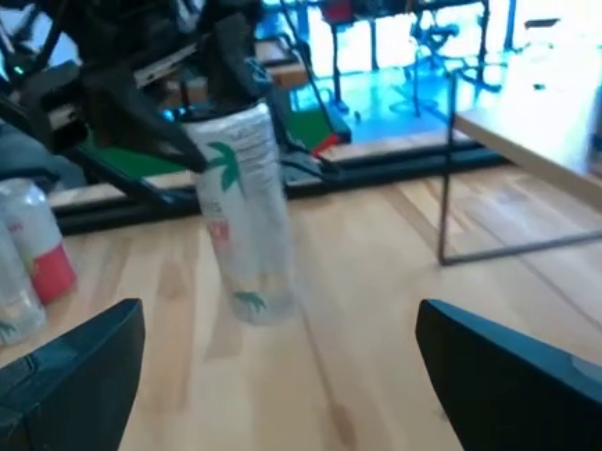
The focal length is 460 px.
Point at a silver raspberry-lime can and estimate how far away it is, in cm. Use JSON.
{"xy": [239, 185], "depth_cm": 29.3}
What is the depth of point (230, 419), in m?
0.311
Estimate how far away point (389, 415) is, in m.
0.296
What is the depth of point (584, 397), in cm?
6.2
